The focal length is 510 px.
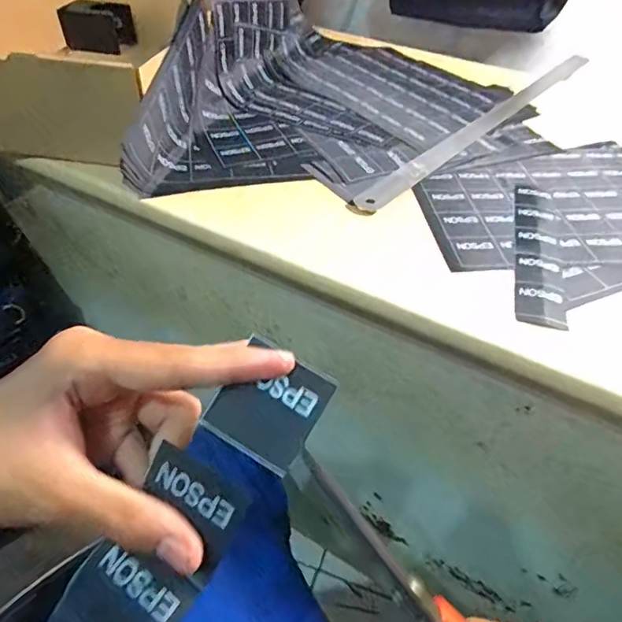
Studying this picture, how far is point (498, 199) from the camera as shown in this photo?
0.507 meters

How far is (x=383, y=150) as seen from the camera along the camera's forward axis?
556mm

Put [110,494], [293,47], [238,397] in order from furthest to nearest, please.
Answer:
[293,47]
[238,397]
[110,494]

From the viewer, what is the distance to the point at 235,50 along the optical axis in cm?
64.3

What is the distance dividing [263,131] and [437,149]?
0.197 m

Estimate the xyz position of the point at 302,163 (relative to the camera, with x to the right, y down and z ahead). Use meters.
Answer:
(-0.009, -0.156, 0.542)

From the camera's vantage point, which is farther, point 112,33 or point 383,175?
point 112,33

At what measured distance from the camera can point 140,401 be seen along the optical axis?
21.9 centimetres

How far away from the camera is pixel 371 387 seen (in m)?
0.508

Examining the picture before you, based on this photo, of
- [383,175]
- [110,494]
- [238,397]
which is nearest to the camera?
[110,494]

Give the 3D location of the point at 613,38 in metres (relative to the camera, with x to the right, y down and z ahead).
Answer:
(0.496, -0.447, 0.843)

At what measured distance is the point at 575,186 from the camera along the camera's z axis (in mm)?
533

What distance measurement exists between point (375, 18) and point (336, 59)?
21.8cm

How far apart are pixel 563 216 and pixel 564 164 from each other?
11.4 cm

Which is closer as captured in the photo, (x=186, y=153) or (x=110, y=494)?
(x=110, y=494)

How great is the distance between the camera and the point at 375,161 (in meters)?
0.538

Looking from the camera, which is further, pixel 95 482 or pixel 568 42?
pixel 568 42

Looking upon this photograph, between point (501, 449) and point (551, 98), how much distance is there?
1.683 feet

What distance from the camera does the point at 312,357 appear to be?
1.729ft

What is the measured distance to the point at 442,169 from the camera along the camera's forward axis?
0.540 metres

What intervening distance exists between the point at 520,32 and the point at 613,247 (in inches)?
22.01

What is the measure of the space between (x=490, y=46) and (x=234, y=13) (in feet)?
1.581

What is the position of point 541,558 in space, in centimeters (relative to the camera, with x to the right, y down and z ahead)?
(24.3, 26.2, 54.3)
